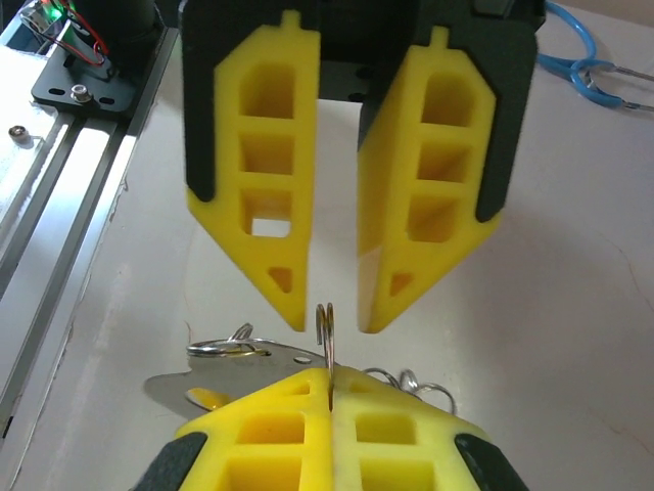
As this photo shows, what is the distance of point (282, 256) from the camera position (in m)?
0.085

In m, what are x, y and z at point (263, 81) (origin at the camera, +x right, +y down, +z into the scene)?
(-0.013, -0.034, 0.082)

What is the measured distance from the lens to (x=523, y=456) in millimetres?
243

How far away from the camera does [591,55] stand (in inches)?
19.28

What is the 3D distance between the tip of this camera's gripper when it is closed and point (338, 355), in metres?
0.160

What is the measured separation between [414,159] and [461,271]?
234 mm

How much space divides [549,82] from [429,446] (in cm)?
50.4

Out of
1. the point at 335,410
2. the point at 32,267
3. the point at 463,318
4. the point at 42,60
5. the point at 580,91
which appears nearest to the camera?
the point at 335,410

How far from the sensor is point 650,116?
0.461 meters

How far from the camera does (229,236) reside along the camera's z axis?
84 mm

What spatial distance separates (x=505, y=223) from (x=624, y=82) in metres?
0.318

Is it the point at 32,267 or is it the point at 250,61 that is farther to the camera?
the point at 32,267

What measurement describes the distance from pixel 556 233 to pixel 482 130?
0.303m

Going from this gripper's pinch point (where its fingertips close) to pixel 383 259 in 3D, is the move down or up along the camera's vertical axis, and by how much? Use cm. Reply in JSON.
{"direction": "up", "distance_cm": 3.1}

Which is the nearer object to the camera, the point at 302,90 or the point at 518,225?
the point at 302,90

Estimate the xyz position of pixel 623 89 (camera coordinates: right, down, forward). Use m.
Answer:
(0.357, -0.186, 0.475)

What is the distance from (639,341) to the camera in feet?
0.993

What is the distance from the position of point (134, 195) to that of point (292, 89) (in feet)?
0.748

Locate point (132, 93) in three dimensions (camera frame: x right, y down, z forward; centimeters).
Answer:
(-15.1, -11.9, 31.3)

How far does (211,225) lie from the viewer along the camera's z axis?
8.3 cm

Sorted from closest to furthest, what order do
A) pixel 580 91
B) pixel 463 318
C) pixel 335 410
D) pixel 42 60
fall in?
pixel 335 410 < pixel 463 318 < pixel 42 60 < pixel 580 91

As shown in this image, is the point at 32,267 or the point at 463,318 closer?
the point at 32,267

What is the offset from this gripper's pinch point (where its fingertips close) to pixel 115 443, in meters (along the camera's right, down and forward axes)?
(-0.108, 0.067, 0.109)

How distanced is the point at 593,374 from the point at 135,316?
1.010ft

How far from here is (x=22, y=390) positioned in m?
0.206

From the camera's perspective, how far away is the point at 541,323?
0.292 m

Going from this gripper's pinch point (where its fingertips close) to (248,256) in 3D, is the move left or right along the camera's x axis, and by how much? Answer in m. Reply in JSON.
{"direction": "left", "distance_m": 0.017}
